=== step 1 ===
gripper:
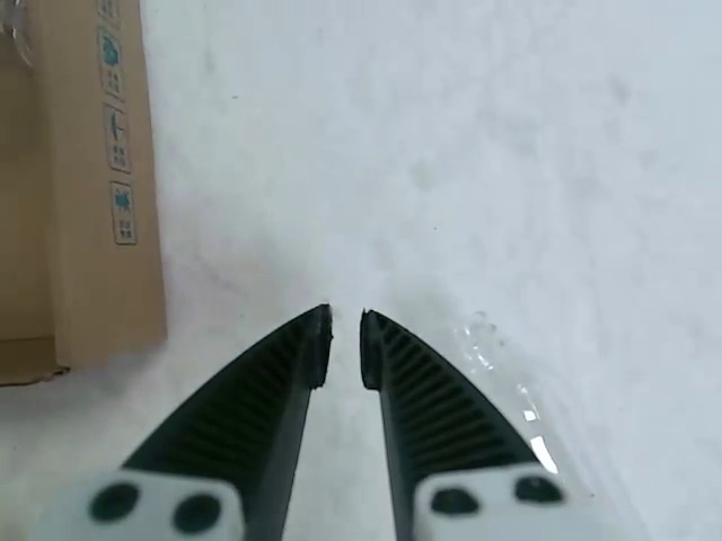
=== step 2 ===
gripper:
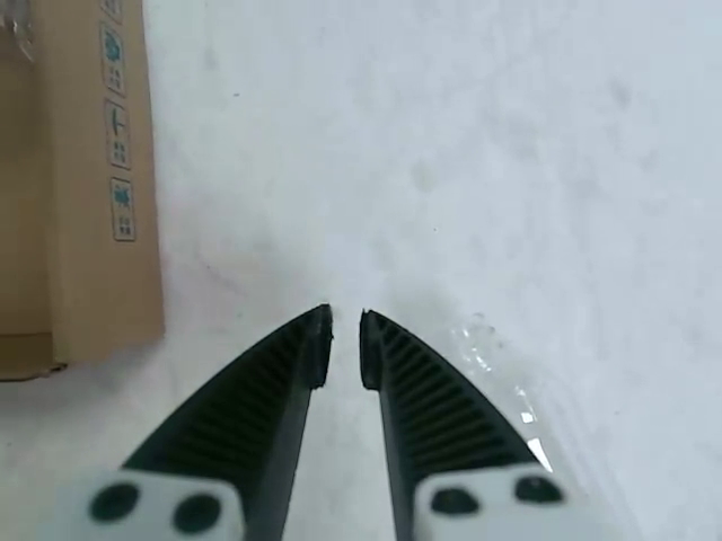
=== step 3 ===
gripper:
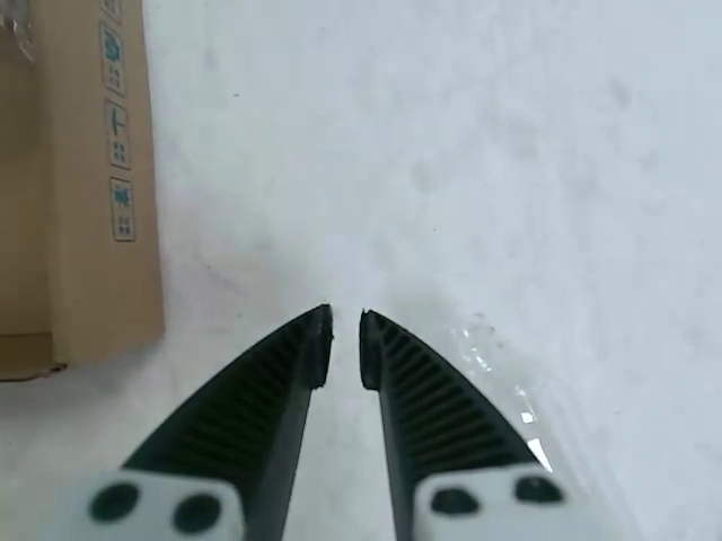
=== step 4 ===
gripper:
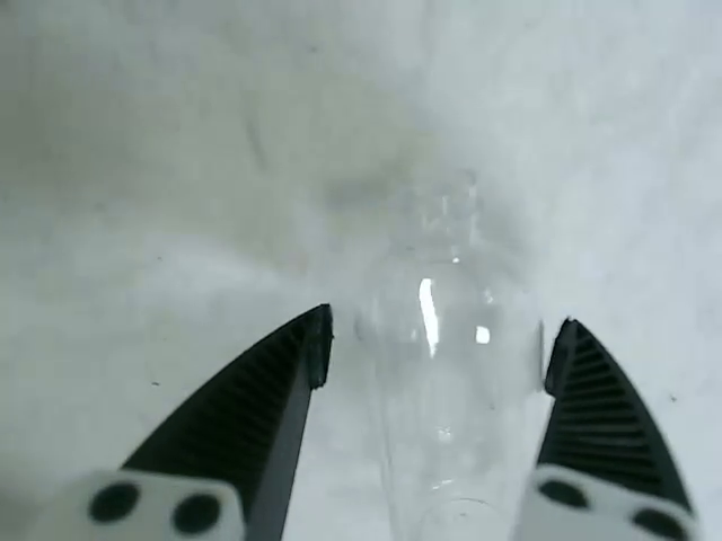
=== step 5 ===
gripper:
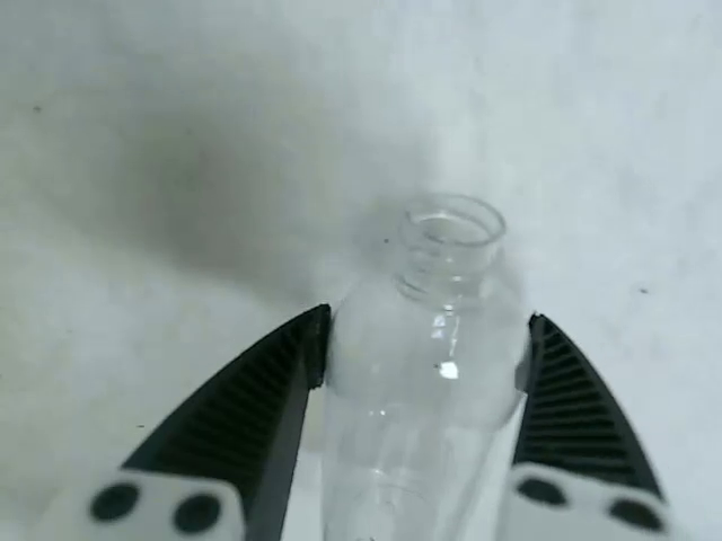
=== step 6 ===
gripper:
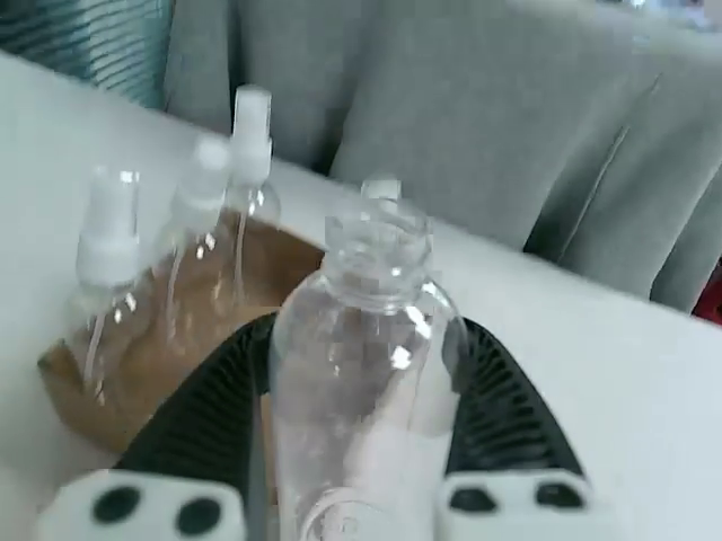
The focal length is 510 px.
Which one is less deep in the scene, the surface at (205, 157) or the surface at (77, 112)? surface at (205, 157)
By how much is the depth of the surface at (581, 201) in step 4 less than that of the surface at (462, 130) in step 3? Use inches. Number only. 1.7
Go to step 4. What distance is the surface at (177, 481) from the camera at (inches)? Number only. 3.0
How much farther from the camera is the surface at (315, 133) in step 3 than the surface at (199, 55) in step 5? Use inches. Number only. 2.6
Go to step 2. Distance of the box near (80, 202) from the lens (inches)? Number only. 5.2
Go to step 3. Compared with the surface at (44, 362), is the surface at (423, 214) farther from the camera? yes
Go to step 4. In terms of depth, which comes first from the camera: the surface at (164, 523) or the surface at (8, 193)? surface at (164, 523)
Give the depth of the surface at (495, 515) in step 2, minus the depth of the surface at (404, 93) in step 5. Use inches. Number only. -1.5
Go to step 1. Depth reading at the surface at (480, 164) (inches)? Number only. 6.7
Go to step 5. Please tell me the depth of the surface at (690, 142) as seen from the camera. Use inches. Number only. 4.4
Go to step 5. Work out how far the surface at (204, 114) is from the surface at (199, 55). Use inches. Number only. 0.5
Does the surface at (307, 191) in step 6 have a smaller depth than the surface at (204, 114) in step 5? no
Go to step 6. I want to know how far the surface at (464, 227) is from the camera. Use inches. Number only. 17.2
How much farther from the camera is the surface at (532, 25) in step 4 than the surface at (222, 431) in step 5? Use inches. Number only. 0.9
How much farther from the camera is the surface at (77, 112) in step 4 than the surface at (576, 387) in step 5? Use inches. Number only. 1.0
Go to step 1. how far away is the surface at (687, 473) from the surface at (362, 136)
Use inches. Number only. 6.1
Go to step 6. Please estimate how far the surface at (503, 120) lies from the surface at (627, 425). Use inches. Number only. 9.1
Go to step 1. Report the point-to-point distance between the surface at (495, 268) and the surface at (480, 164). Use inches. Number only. 1.4
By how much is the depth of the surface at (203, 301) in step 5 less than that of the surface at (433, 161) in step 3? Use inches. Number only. 1.1
